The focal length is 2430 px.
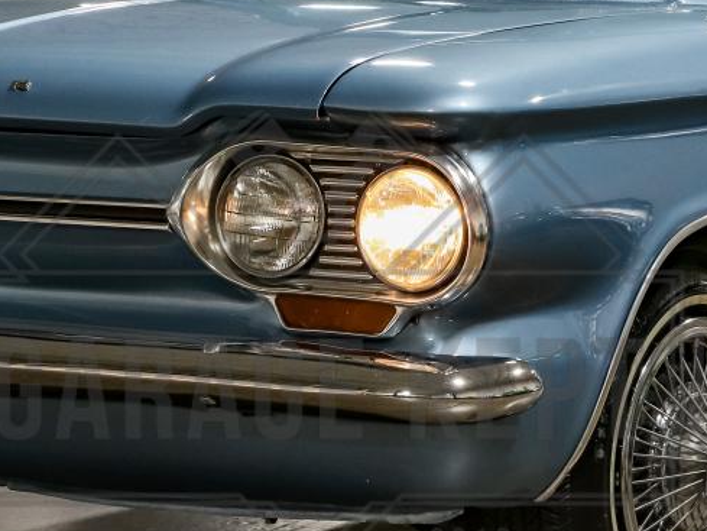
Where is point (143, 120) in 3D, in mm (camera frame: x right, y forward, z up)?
(-273, 3157, 188)

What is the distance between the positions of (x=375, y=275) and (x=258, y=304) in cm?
17

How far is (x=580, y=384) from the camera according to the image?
317 centimetres

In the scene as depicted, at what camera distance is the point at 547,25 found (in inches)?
134

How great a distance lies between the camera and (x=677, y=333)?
345 cm

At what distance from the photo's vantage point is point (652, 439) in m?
3.48

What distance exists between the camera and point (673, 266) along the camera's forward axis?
3.48m

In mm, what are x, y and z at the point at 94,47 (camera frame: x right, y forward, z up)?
(-359, 3363, 303)

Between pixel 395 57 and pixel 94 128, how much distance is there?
1.35ft

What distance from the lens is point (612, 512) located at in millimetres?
3387

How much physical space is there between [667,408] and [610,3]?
663 millimetres

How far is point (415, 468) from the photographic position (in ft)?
10.2

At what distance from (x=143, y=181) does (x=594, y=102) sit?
602 millimetres

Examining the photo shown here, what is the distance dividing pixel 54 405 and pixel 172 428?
0.59 ft

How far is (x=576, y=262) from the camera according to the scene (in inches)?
125

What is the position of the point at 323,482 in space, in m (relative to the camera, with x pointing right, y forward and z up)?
(-0.04, 3.14, -0.28)

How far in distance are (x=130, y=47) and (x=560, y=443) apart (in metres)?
0.80

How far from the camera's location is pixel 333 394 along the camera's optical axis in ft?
9.93
